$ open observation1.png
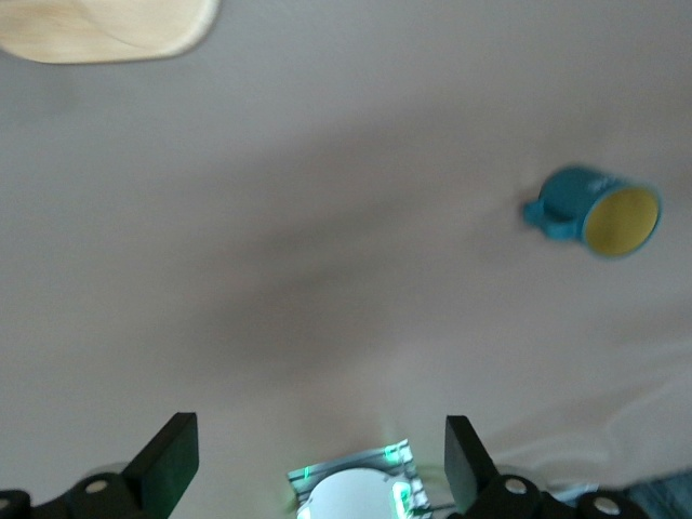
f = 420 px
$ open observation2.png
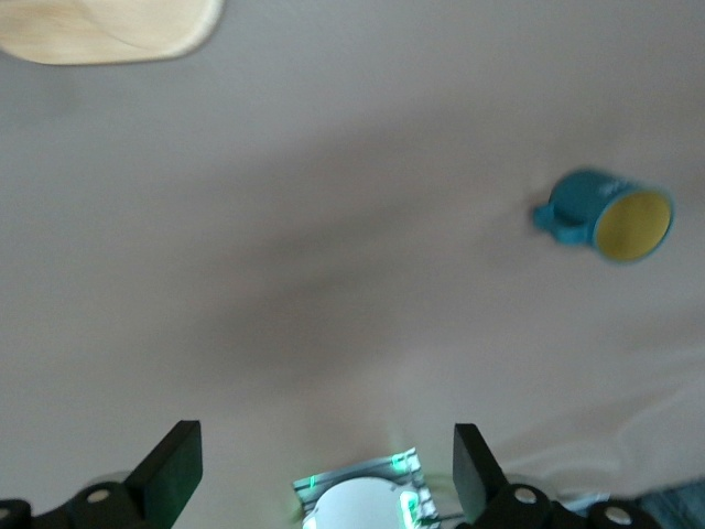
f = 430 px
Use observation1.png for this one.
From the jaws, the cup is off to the right as seen in the photo.
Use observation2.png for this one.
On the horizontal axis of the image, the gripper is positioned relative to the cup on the left.
